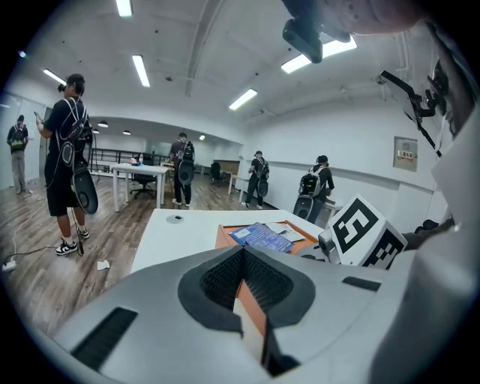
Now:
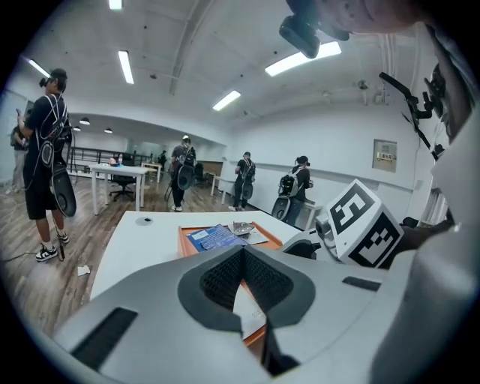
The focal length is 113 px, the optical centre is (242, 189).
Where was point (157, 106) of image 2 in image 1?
[174, 107]
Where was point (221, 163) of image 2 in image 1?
[238, 162]
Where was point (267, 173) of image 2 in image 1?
[284, 172]
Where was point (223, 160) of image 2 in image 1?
[240, 159]
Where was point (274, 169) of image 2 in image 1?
[293, 167]
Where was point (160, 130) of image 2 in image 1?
[178, 130]
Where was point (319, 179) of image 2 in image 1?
[341, 178]
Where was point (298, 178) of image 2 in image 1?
[321, 178]
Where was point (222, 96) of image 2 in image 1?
[238, 95]
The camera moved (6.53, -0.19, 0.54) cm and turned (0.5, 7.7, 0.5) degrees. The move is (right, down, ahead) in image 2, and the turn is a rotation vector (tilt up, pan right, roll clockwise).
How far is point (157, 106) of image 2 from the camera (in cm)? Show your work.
Same point in image 1: (174, 107)
Lens distortion: too large to triangulate
Depth by eye ≈ 272.9 cm
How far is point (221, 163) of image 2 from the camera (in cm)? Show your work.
Same point in image 1: (238, 162)
Lens distortion: small
Without the rotation = (238, 162) rotated by (-0.5, -7.7, -0.5) degrees = (222, 163)
Parallax in x = 222 − 221 = 1 px, too small to triangulate
Depth by eye ≈ 525.6 cm
